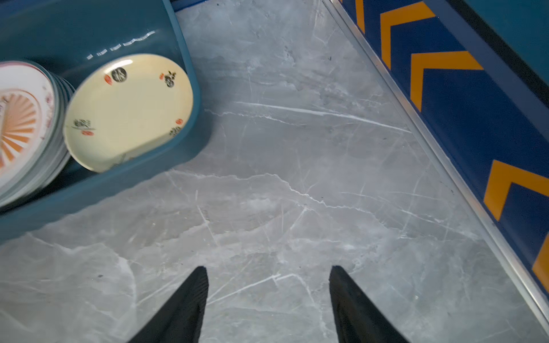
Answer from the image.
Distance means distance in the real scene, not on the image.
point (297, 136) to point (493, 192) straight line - 24.8 cm.
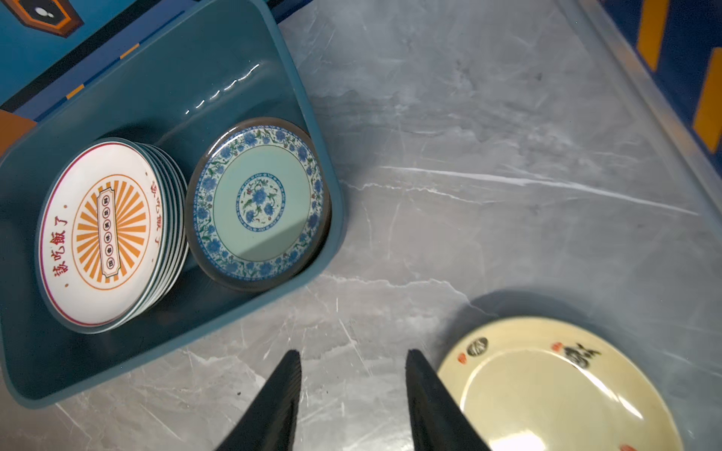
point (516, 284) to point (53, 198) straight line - 47.1 cm.
